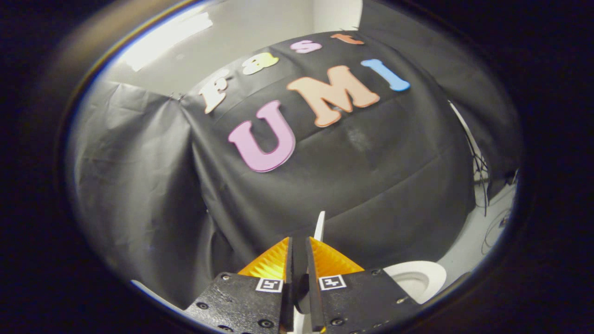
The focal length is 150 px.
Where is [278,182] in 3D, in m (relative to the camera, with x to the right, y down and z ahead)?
(-0.096, 0.058, 0.616)

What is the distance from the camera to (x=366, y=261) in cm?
50.4

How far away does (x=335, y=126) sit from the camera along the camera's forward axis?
570 millimetres

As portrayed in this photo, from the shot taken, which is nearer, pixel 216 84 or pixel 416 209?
pixel 416 209

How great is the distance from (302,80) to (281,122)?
284mm

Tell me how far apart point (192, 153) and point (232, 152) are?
0.257 metres

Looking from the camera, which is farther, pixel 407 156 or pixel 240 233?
pixel 240 233

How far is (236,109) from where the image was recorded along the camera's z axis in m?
0.685

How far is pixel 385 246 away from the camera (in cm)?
49.2

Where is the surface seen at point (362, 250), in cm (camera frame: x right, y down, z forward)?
(26.6, 40.0, 51.7)

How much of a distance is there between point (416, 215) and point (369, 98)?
2.035ft

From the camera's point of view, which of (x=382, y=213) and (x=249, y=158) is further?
(x=249, y=158)

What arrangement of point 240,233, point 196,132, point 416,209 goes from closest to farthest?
point 416,209 < point 240,233 < point 196,132

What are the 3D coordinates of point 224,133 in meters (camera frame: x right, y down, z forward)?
(-0.406, -0.224, 0.694)

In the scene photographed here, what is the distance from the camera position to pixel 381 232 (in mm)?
505

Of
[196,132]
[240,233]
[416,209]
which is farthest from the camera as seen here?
[196,132]

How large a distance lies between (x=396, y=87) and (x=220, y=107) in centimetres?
97.0

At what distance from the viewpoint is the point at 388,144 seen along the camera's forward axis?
0.519m

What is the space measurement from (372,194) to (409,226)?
267 millimetres

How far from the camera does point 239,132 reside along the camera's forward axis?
674 mm

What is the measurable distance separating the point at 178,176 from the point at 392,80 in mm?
1165

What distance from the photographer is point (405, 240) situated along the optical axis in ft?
1.539

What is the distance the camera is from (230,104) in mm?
698
